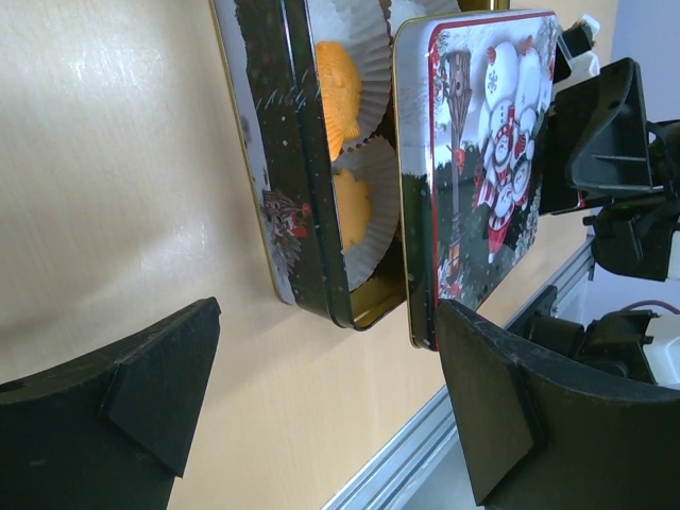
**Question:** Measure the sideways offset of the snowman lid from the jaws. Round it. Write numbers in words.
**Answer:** Right: seven centimetres.

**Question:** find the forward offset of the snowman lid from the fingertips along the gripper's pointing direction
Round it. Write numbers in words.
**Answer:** Ten centimetres.

